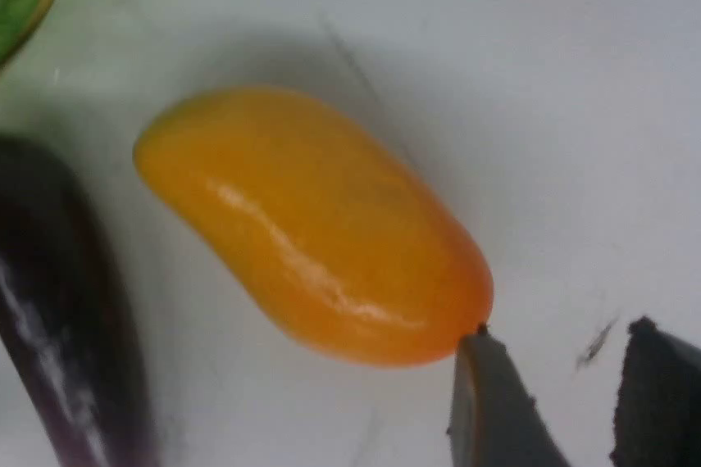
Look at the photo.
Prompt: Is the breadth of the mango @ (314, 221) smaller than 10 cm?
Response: Yes

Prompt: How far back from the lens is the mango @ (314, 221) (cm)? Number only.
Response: 21.9

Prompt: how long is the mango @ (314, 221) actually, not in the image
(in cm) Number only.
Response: 11.0

